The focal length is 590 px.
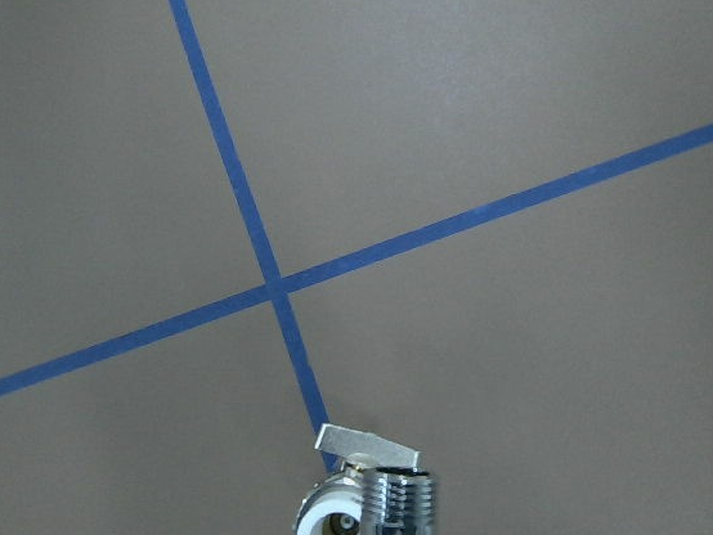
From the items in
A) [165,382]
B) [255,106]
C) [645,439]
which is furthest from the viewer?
[255,106]

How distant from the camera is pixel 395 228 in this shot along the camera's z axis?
348mm

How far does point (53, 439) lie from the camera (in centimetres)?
34.5

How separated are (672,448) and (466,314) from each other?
0.127m

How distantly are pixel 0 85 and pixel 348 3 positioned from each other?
0.233 meters

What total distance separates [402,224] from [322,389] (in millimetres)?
106

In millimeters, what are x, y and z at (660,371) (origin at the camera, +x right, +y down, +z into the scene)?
(164, 56, 322)

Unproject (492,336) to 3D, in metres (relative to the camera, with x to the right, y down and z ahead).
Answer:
(0.076, 0.039, 0.333)

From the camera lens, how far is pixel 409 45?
1.205ft

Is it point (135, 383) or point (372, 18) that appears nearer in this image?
point (135, 383)

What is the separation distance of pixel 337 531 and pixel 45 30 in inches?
14.29

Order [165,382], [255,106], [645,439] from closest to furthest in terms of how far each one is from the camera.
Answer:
[645,439]
[165,382]
[255,106]

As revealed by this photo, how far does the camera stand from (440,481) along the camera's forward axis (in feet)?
1.059

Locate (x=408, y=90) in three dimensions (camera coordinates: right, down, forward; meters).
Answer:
(0.031, -0.107, 0.362)

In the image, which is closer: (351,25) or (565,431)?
(565,431)

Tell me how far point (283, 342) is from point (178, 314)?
6.6 centimetres

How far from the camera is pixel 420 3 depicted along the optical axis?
37.2 cm

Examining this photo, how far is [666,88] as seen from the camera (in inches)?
13.72

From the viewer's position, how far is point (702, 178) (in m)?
0.337

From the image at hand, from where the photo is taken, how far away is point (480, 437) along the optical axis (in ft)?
1.064

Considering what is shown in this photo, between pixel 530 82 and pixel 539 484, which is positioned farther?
pixel 530 82

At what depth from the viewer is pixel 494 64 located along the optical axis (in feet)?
1.182

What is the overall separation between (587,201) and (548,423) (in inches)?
4.98
